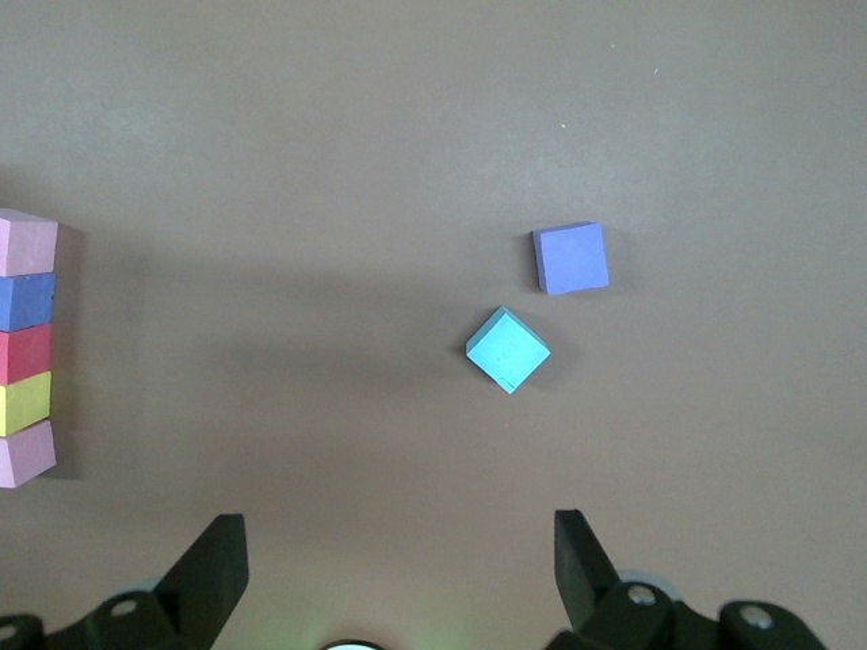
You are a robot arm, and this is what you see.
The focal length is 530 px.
For alignment with the purple block @ column 571, row 251, would you move the gripper left or right?
Right.
Camera frame question: should the TCP go up or down to point at the purple block @ column 571, row 251?
Up.
Left of the end effector or right of it, where's the light blue block @ column 504, row 348?
Right.
What is the forward (approach-axis) distance from the jaw tips to the purple block @ column 571, row 251?
About 13.7 inches.
